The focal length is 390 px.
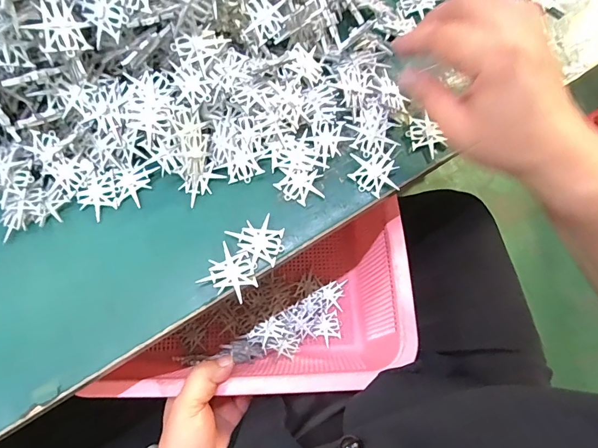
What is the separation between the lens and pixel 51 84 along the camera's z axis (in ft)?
0.852

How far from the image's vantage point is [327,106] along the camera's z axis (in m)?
0.292

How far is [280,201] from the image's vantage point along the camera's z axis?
11.20 inches

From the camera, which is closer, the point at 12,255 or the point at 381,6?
the point at 12,255

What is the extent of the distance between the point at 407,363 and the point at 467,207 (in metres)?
0.274

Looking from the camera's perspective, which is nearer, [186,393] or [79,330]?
[79,330]

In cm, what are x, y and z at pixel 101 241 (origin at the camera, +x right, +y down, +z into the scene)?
(-14.4, 1.3, 27.3)

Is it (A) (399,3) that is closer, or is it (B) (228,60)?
(B) (228,60)

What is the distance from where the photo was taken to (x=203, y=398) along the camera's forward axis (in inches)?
11.19

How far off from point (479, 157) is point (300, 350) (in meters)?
0.236

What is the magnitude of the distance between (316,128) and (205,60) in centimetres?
9.3

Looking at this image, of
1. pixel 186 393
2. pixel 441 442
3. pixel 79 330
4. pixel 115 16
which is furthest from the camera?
pixel 186 393

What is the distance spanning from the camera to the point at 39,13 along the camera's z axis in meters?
0.217

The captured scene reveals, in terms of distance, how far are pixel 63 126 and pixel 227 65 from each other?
13.3cm

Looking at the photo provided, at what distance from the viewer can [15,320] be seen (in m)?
0.252

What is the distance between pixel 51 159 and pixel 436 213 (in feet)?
1.444

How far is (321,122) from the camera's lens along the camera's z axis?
294 millimetres

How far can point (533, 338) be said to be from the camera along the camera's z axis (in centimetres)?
44.2

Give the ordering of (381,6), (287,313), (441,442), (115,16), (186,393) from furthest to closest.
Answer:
(287,313)
(381,6)
(186,393)
(115,16)
(441,442)

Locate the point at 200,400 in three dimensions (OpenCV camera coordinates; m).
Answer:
(-0.073, 0.131, 0.283)

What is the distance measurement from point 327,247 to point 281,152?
15.8 centimetres

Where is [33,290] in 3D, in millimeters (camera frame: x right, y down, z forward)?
(-185, 47, 259)

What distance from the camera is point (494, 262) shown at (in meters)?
0.487
